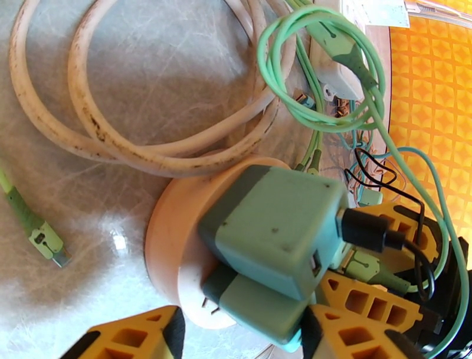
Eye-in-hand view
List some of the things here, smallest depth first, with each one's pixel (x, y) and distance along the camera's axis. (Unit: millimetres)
1. green USB cable: [39, 233], 66 mm
2. green USB charger: [277, 228], 79 mm
3. green USB charger: [276, 316], 81 mm
4. thick white cable: [153, 159], 83 mm
5. green USB cable: [340, 38], 86 mm
6. green USB cable: [366, 268], 111 mm
7. white paper: [389, 13], 160 mm
8. white plastic box: [340, 81], 180 mm

